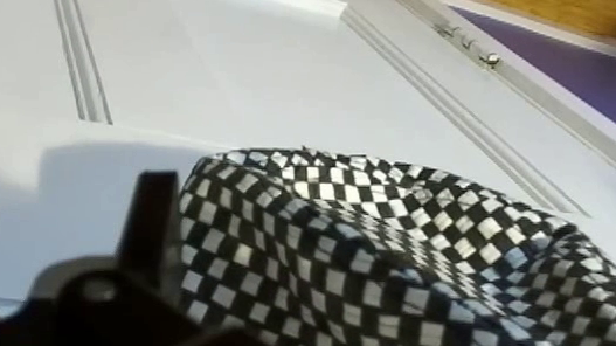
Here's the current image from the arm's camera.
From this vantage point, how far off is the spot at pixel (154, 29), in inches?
Looks like 27.5 inches.
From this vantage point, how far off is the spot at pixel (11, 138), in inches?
Looks like 17.7 inches.
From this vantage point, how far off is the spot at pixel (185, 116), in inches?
Looks like 21.9 inches.
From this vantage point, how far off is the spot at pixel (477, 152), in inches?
Looks like 30.1 inches.
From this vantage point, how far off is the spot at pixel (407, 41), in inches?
Looks like 40.2 inches.
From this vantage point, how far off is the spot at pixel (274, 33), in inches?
Looks like 35.1 inches.
